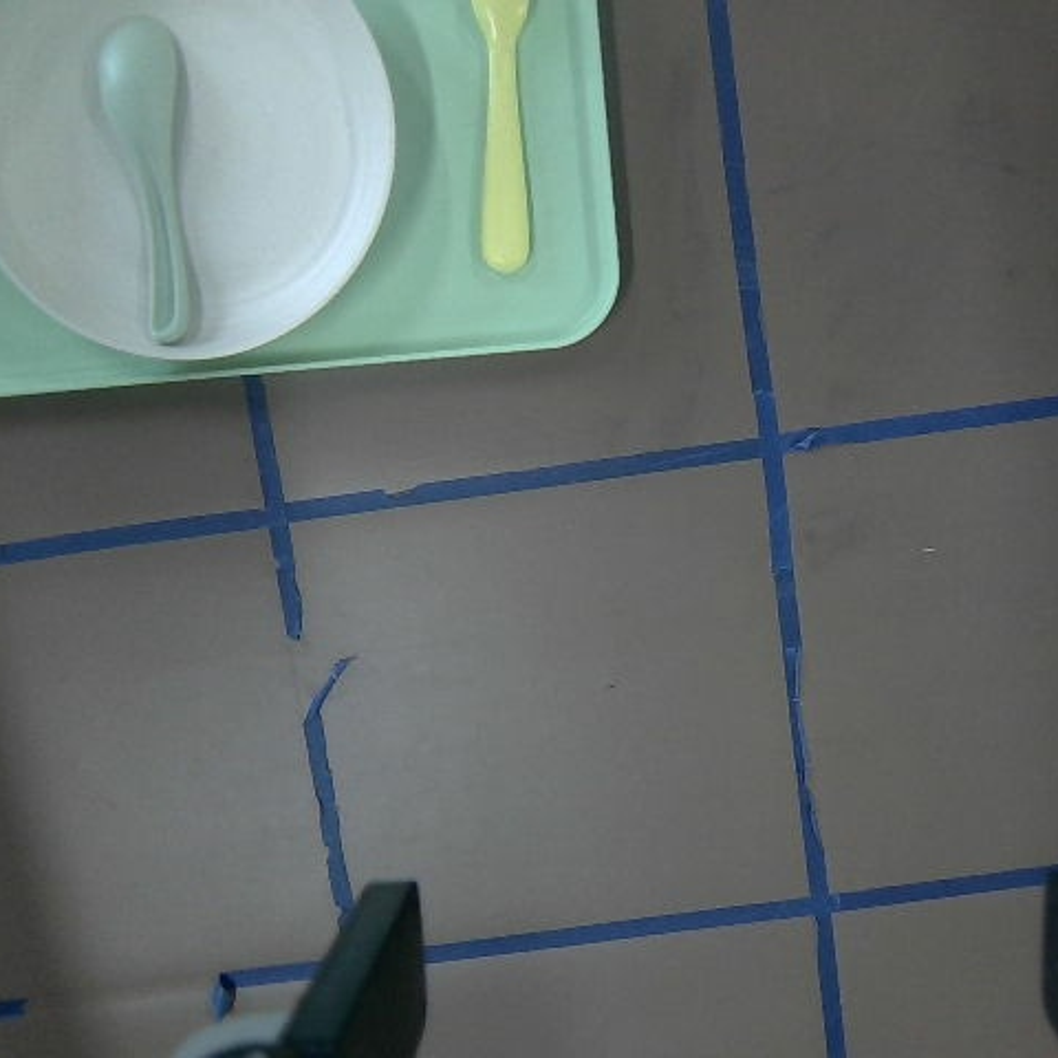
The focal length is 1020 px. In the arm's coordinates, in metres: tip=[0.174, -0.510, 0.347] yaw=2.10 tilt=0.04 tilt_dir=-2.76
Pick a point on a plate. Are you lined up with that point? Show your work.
Plate: at (285, 155)
Where the gripper would land: (676, 605)
Offset right in the picture: about -0.179 m
Offset up in the picture: about 0.218 m
Picture right, in the arm's axes = (cos(yaw), sin(yaw)) = (cos(2.10), sin(2.10)) = (-0.505, 0.863)
Picture up, in the arm's axes = (-sin(yaw), cos(yaw)) = (-0.863, -0.505)
Move = offset right * picture right + offset up * picture up = -0.179 * (-0.505, 0.863) + 0.218 * (-0.863, -0.505) = (-0.098, -0.265) m
Goal = tip + move = (0.174, -0.510) + (-0.098, -0.265) = (0.076, -0.775) m
Distance to move = sqrt((-0.098)^2 + (-0.265)^2) = 0.283 m
Lined up (within 0.02 m)? 0.283 >= 0.02, so no
